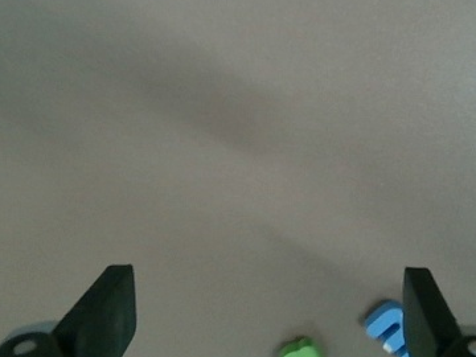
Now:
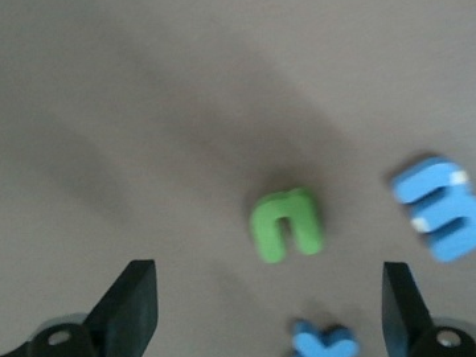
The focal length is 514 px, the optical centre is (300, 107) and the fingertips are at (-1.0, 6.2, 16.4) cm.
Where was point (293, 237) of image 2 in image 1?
out of view
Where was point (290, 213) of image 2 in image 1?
out of view
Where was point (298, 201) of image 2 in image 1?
[306, 350]
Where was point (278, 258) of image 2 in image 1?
out of view
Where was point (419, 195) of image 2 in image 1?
[383, 330]
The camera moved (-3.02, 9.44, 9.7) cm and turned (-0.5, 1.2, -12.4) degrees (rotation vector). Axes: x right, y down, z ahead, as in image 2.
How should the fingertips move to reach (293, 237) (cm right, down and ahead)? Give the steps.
Same point in image 1: out of view, so can't triangulate
Depth by eye: about 19.4 cm
Right of the camera = (x - centre x) * depth / focal length = (293 - 300) * 19.4 / 514 = -0.3 cm
Down from the camera = (y - centre y) * depth / focal length = (237 - 107) * 19.4 / 514 = 4.9 cm
From the fingertips = (right, down, depth) - fingertips = (-0.3, 4.9, 19.4) - (-1.0, 6.2, 16.4) = (0.7, -1.3, 3.0) cm
Would the fingertips close on that exact spot? no
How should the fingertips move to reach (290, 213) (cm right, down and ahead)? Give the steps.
Same point in image 1: out of view, so can't triangulate
Depth by eye: about 18.4 cm
Right of the camera = (x - centre x) * depth / focal length = (290 - 300) * 18.4 / 514 = -0.4 cm
Down from the camera = (y - centre y) * depth / focal length = (213 - 107) * 18.4 / 514 = 3.8 cm
From the fingertips = (right, down, depth) - fingertips = (-0.4, 3.8, 18.4) - (-1.0, 6.2, 16.4) = (0.6, -2.4, 2.0) cm
Would the fingertips close on that exact spot? no
